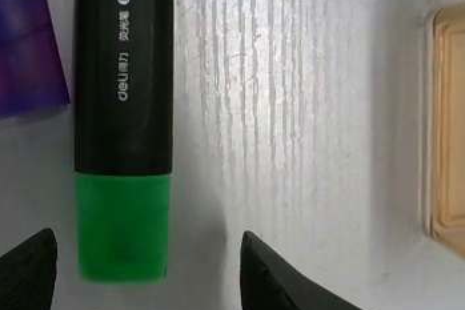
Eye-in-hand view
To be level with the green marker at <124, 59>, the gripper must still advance 3.0 centimeters.
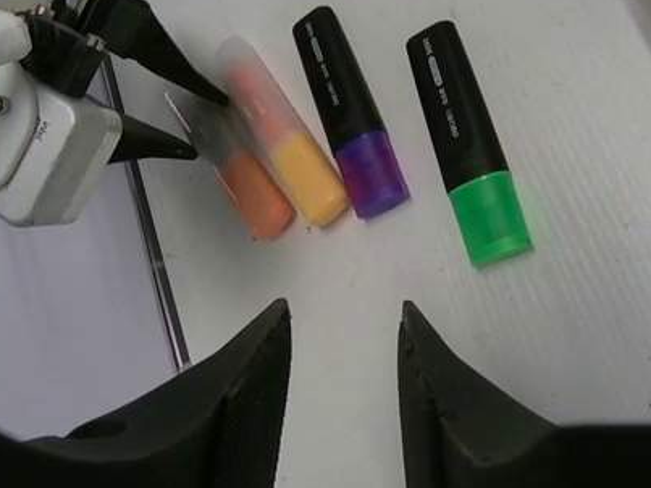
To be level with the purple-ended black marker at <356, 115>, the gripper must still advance 14.3 centimeters.
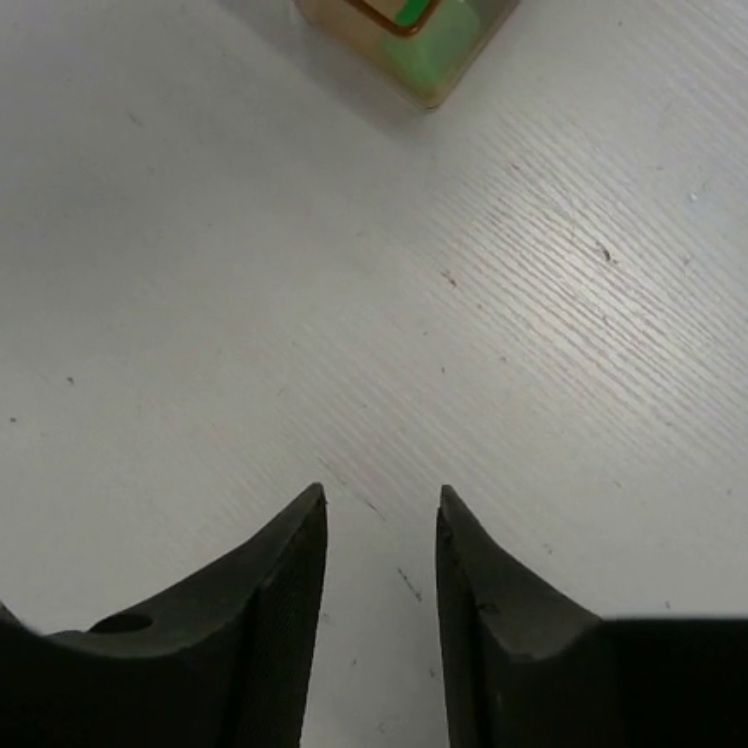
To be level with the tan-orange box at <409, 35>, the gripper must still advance 14.8 centimeters.
